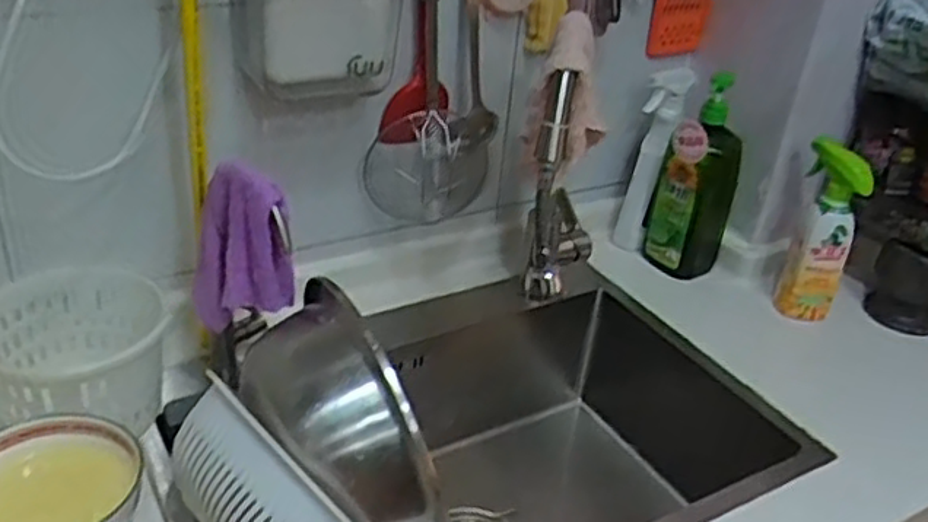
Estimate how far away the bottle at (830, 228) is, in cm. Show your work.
Endpoints: (847, 147), (802, 320)
Physical span: about 24.0 cm
Span in the image = sqrt((847 - 802)^2 + (320 - 147)^2) = 179 px
Focal length: about 850 px
Depth = focal length * physical span / span in the image = 850 * 24.0 / 179 = 114.0 cm
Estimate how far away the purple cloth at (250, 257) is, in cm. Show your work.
Endpoints: (223, 162), (223, 330)
Physical span: about 16.5 cm
Span in the image = 330 - 162 = 168 px
Depth = focal length * physical span / span in the image = 850 * 16.5 / 168 = 83.5 cm
